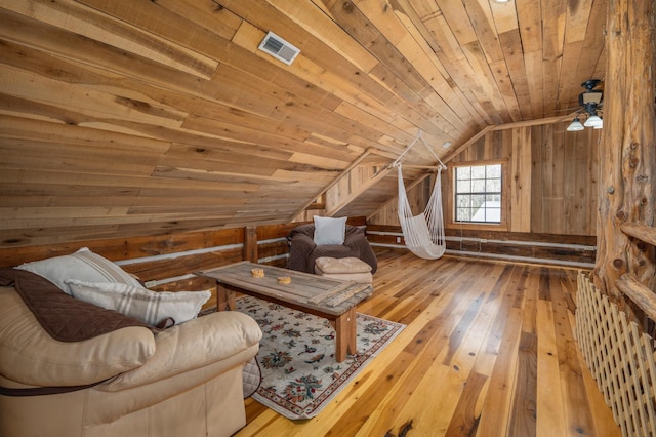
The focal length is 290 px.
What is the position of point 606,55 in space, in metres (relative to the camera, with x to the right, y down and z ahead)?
(1.80, -1.05, 1.90)

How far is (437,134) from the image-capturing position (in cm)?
396

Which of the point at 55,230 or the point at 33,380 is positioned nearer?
the point at 33,380

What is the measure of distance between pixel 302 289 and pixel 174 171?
4.24 ft

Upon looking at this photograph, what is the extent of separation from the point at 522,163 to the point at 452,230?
148 centimetres

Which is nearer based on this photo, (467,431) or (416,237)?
(467,431)

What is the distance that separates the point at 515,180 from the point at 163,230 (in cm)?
490

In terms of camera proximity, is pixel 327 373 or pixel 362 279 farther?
pixel 362 279

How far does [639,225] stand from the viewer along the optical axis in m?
1.67

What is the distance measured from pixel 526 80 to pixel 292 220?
313cm

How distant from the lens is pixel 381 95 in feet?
8.32

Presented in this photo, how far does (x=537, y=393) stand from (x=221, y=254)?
3039 millimetres

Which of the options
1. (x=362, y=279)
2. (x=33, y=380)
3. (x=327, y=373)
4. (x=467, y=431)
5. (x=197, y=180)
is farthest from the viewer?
(x=362, y=279)

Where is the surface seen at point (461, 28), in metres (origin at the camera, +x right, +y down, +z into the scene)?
(0.90, -1.27, 1.96)

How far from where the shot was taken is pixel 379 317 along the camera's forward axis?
2.66 meters

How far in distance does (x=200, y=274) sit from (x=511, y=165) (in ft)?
15.4

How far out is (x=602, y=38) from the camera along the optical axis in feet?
7.13

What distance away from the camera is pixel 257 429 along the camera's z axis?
4.55 ft

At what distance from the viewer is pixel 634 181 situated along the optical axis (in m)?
1.77

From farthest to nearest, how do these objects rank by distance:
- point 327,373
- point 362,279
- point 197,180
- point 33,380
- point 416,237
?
point 416,237 > point 362,279 > point 197,180 > point 327,373 > point 33,380

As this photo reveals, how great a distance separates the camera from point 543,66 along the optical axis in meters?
2.59

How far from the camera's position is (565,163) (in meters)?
4.23

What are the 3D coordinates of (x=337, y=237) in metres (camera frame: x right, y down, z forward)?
(0.13, 0.26, 4.05)
